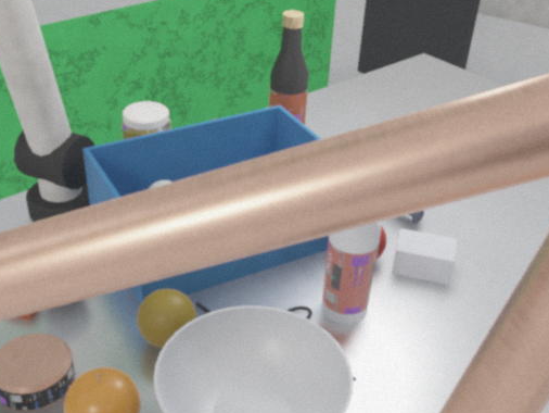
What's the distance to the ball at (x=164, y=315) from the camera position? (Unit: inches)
~30.0 inches
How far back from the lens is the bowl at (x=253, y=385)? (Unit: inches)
~29.9 inches
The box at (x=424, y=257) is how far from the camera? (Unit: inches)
~35.7 inches
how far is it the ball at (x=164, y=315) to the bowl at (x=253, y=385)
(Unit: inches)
~4.8 inches
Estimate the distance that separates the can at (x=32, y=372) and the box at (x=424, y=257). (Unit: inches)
~19.3 inches
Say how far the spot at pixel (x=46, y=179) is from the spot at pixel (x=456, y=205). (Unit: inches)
~23.4 inches
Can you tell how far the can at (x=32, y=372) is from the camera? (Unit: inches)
~28.2 inches
